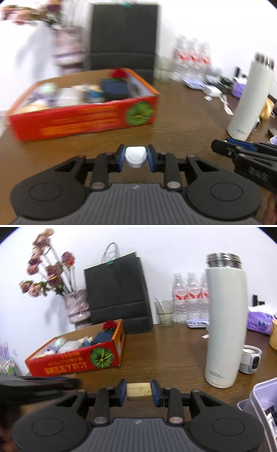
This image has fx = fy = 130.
**Question:** Is it the brown table located at (182,121) or the spot at pixel (103,112) that's closer to the camera?
**Answer:** The spot at pixel (103,112)

**Question:** I'd like to know which is nearer the camera: the spot at pixel (215,174) or the small white rounded case located at (135,156).
**Answer:** The spot at pixel (215,174)

**Question:** Tell me the distance from the viewpoint to the spot at pixel (217,116).
**Answer:** 33.4cm

**Question:** Farther one, the spot at pixel (71,107) or the spot at pixel (241,60)?
**Answer:** The spot at pixel (241,60)

**Question:** distance camera the spot at pixel (197,89)
**Answer:** 50.9cm

**Question:** From where this photo was taken, how far away is the spot at pixel (153,130)?
**Answer:** 27.0cm

**Question:** I'm wondering how far the small white rounded case located at (135,156) is from the brown table located at (182,121).
**Answer:** 21.3cm

**Question:** What distance is there between the spot at pixel (241,60) and the spot at pixel (197,89)?
**Answer:** 45.3cm

